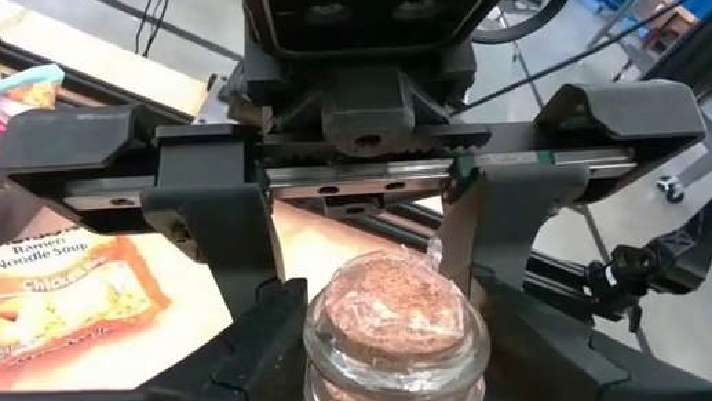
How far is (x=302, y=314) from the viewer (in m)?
0.089

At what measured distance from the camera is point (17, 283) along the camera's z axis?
33.8 centimetres

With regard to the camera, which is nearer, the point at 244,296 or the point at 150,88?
the point at 244,296

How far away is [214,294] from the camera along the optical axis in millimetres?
447

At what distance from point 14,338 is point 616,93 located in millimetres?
401

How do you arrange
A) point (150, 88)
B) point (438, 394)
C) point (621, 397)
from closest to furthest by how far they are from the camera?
point (621, 397), point (438, 394), point (150, 88)

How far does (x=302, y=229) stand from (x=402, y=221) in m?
0.147

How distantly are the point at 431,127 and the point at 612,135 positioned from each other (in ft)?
0.148

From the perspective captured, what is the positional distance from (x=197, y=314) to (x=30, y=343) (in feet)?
0.449

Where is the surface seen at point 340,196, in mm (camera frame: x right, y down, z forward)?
(-5, -1, 142)

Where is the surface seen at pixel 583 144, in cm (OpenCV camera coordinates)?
(6.4, -1.6, 12.8)

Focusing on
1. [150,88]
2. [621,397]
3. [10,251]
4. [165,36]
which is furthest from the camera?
[165,36]

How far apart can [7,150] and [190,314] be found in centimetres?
34.9

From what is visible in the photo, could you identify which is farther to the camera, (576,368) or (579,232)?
(579,232)

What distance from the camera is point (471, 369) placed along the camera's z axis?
85 millimetres

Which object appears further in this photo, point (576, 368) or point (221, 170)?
point (221, 170)

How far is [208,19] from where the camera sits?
233.1cm

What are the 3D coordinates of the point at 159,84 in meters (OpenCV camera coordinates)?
(-0.267, -0.156, 0.600)

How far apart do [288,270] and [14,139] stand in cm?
40.9

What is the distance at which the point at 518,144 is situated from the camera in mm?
130

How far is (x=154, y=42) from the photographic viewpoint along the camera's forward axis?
80.68 inches

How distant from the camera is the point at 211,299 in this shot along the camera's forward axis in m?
0.441

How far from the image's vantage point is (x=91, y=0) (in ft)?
6.717
